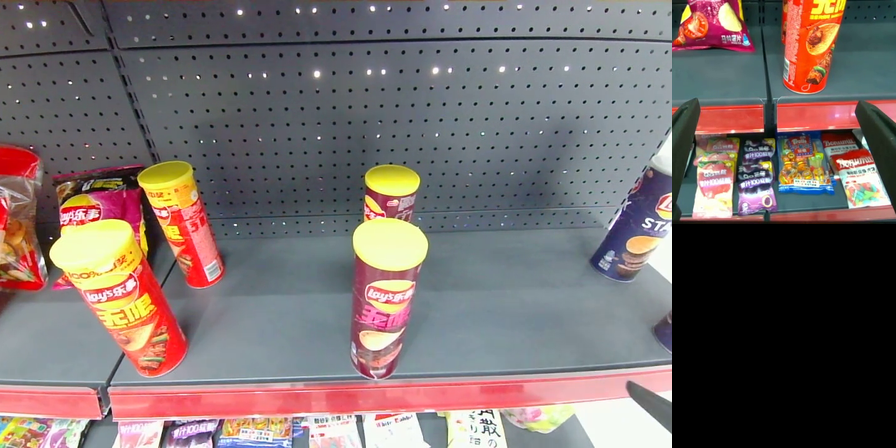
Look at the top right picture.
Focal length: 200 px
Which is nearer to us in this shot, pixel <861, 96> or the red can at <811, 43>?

Closer: the red can at <811, 43>

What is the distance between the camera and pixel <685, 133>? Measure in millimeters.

It's 96mm away.

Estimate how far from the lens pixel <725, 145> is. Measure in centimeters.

That's 67.1cm.

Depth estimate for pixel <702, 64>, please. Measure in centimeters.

Estimated at 34.6cm.

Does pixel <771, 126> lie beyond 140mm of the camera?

yep

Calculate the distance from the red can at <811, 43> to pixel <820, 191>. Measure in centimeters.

Best guess: 47.7cm.

